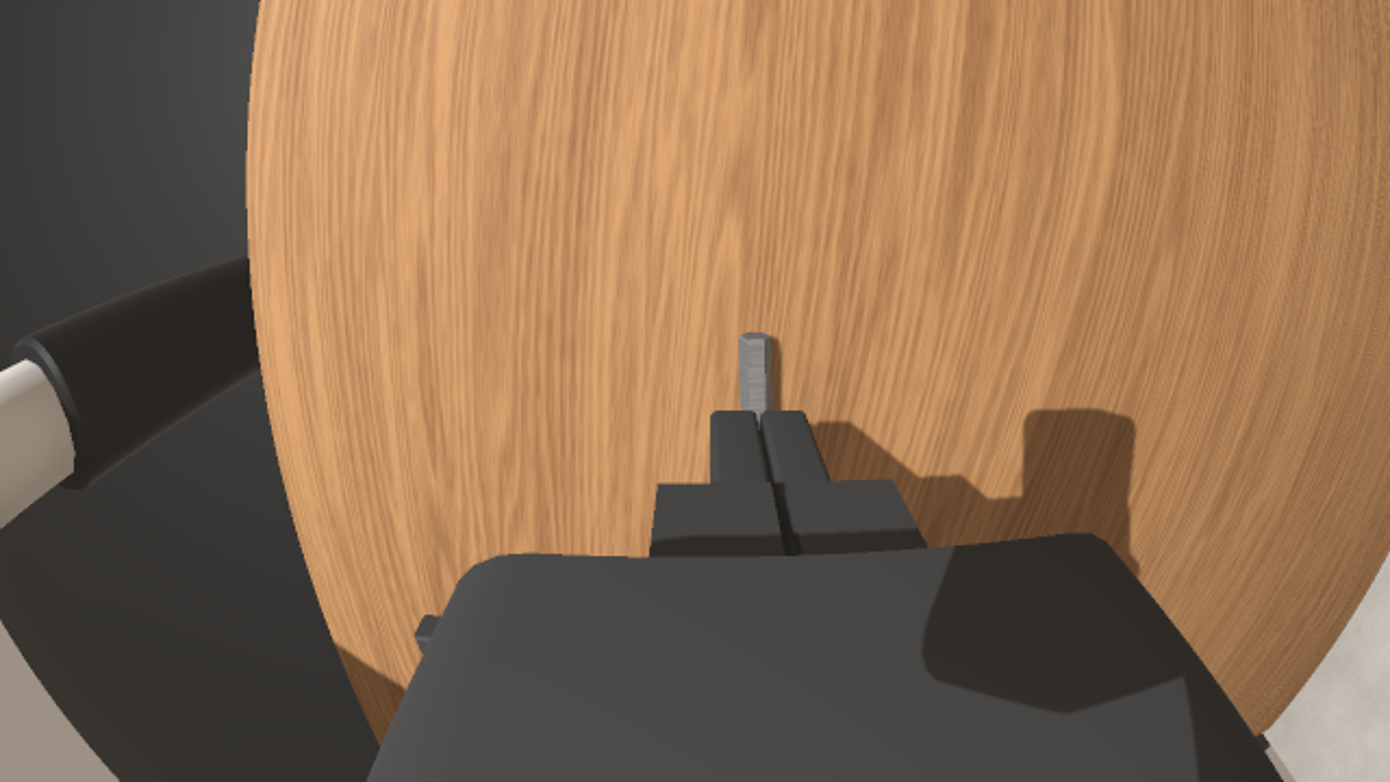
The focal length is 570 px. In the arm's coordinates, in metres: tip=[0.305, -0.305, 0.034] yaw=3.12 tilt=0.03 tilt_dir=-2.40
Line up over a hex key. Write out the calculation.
Hex key: at (754, 372)
Spot straight below the gripper: (750, 412)
Gap right in the image ≈ 0.001 m
Gap up in the image ≈ 0.013 m
Image right, in the arm's axes = (cos(yaw), sin(yaw)) = (cos(3.12), sin(3.12)) = (-1.000, 0.022)
Image up, in the arm's axes = (-sin(yaw), cos(yaw)) = (-0.022, -1.000)
Move = gap right × image right + gap up × image up = 0.001 × (-1.000, 0.022) + 0.013 × (-0.022, -1.000) = (-0.001, -0.013) m
New position = tip + move = (0.305, -0.305) + (-0.001, -0.013) = (0.304, -0.318) m
Length of the move = √((-0.001)² + (-0.013)²) = 0.013 m
Lined up before moving (within 0.02 m)? 0.013 < 0.02, so yes
